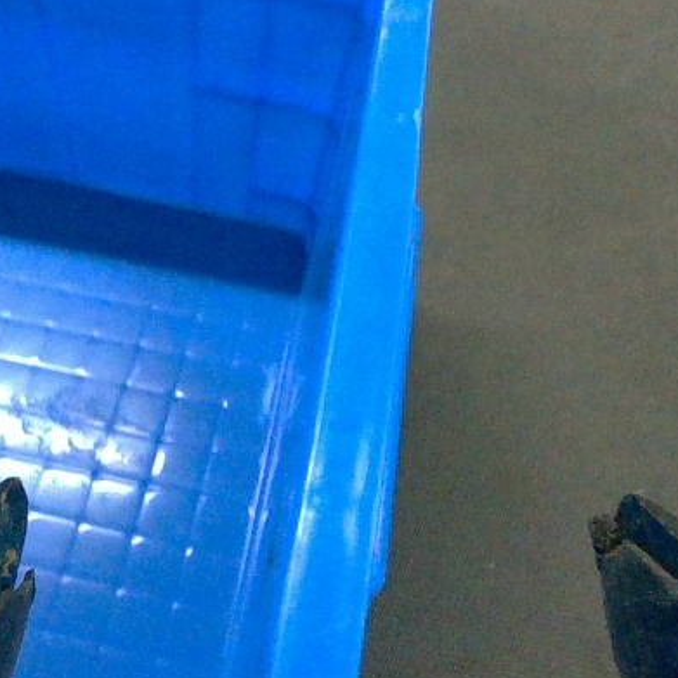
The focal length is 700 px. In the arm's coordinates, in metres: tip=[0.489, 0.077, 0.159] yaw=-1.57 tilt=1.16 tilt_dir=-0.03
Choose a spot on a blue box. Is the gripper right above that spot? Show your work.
Blue box: at (45, 189)
Where the gripper would land: (281, 559)
Offset right in the picture ≈ -0.103 m
Offset up in the picture ≈ 0.231 m
Picture right, in the arm's axes = (cos(yaw), sin(yaw)) = (cos(-1.57), sin(-1.57)) = (0.001, -1.000)
Picture up, in the arm's axes = (-sin(yaw), cos(yaw)) = (1.000, 0.001)
Move = offset right · picture right + offset up · picture up = -0.103 · (0.001, -1.000) + 0.231 · (1.000, 0.001) = (0.231, 0.103) m
New position = tip + move = (0.489, 0.077) + (0.231, 0.103) = (0.720, 0.180) m
Length of the move = √(0.231² + 0.103²) = 0.253 m
Lined up (within 0.02 m)? 0.253 ≥ 0.02, so no
